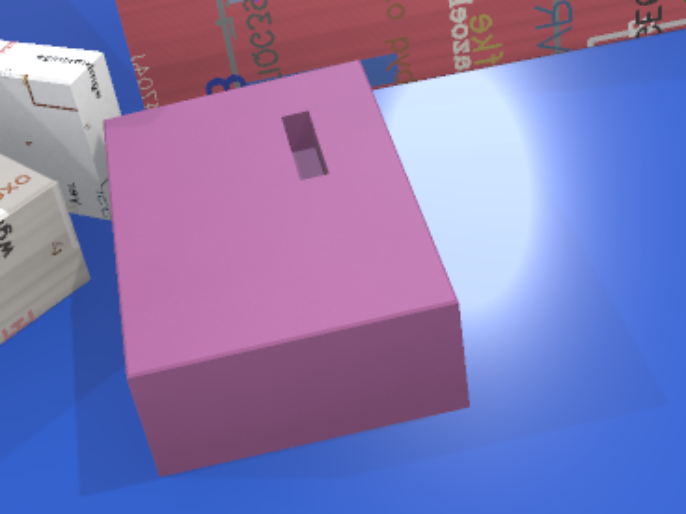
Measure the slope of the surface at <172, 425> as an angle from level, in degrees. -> 90°
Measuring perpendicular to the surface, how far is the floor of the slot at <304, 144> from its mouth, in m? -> 0.01 meters
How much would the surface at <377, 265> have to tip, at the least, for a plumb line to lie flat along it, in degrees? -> 90°
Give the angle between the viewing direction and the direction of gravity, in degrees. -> 52°
